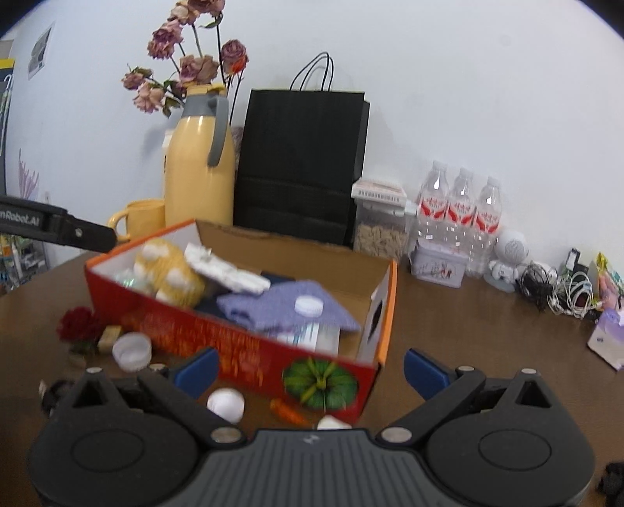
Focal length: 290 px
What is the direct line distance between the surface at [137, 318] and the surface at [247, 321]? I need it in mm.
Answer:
Roughly 115 mm.
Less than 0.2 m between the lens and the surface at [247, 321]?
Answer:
Nope.
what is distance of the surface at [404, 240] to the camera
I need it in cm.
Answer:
Roughly 51.8 cm.
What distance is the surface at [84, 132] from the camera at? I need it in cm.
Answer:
Roughly 81.1 cm.
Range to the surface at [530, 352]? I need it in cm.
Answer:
Roughly 33.3 cm.
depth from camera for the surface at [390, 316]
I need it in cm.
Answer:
Roughly 24.7 cm.
